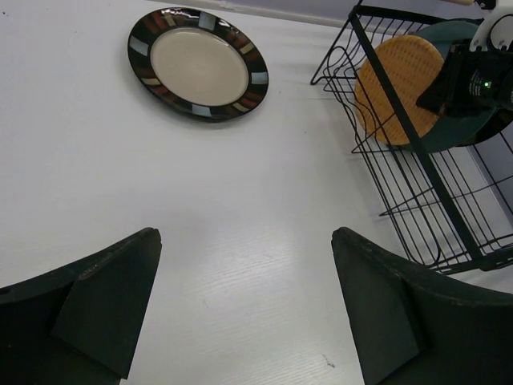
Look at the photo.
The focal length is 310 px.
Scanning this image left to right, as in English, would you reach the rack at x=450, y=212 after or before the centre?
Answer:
After
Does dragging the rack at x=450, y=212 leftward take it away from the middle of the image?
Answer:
No
